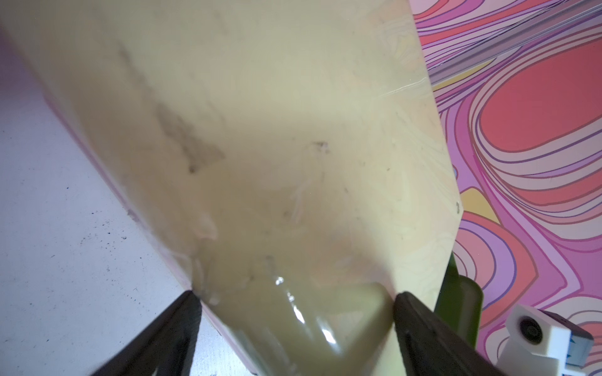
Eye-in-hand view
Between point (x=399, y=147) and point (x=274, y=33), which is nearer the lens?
point (x=274, y=33)
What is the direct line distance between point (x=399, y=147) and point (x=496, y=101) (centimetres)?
57.5 cm
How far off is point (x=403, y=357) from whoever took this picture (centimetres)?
8.6 cm
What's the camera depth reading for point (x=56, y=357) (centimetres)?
17.6 cm
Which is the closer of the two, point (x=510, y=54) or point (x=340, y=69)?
point (x=340, y=69)
